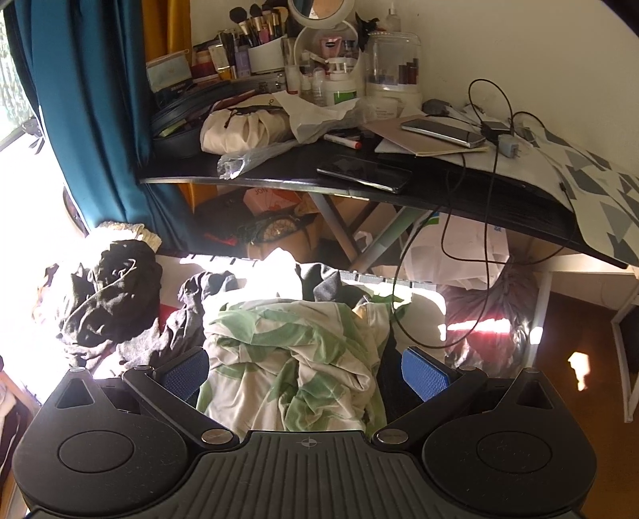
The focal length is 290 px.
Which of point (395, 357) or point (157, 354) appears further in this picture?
point (157, 354)

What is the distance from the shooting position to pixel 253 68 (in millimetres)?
714

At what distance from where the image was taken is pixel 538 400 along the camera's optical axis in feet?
0.207

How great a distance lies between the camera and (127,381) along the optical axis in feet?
0.247

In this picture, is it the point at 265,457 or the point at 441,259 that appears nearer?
the point at 265,457

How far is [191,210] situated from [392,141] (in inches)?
24.51

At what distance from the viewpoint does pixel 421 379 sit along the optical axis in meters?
0.108

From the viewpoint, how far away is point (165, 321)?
0.592 meters

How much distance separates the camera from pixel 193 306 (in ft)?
1.847

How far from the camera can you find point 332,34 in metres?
0.656

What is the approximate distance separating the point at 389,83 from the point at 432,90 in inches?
7.37

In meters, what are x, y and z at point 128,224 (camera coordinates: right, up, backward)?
(-0.494, 0.150, -0.724)

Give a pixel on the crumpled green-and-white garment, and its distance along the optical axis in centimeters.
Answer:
(292, 359), 36.0 centimeters

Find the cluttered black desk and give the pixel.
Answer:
[426,184]

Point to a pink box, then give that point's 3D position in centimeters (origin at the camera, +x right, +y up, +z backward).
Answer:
(263, 197), at (-14.0, 27.2, -98.1)

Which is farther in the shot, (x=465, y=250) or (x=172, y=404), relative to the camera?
(x=465, y=250)

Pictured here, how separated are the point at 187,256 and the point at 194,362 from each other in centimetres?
68.9

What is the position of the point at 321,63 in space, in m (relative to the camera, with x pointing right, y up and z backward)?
(0.048, 0.633, -0.712)

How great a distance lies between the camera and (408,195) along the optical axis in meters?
0.439

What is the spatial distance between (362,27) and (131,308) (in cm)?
91.5
